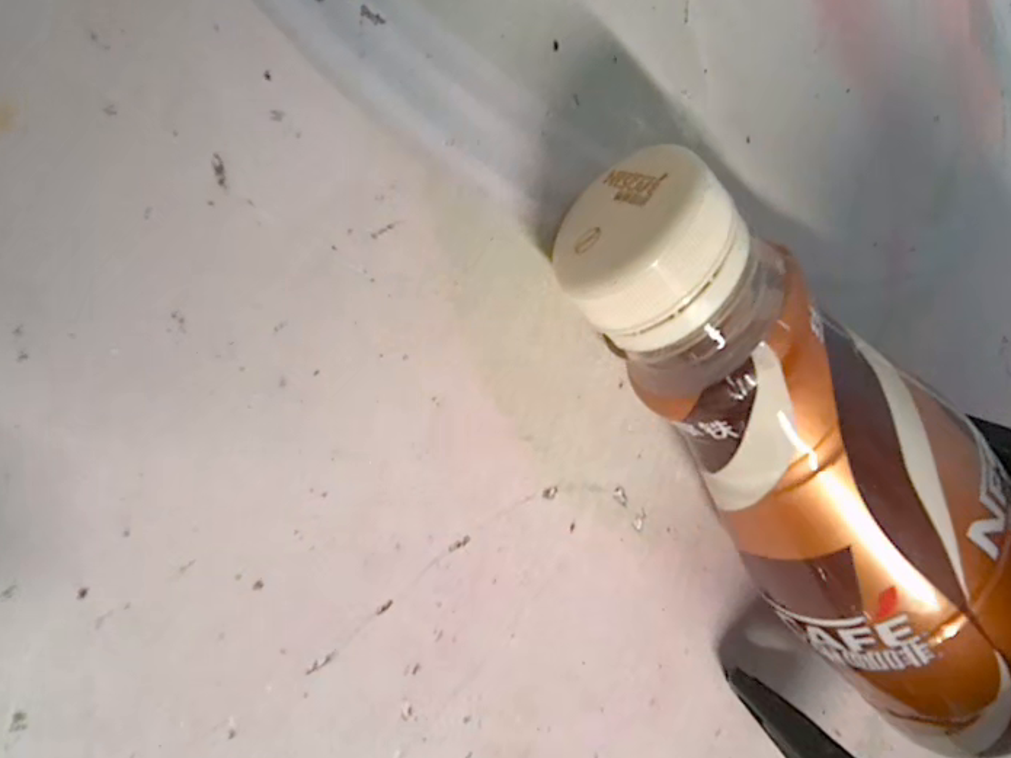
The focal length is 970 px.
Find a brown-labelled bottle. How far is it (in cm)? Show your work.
Pixel: (877, 520)
Opposite edges: (723, 523), (922, 387)
Size in the image = √((922 − 723)² + (523 − 387)²) = 241 px
Physical size ≈ 4.7 cm
Distance = focal length × physical size / size in the image = 970 × 4.7 / 241 = 18.9 cm
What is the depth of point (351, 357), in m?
0.156
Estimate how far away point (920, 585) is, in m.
0.191
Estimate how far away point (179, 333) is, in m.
0.136
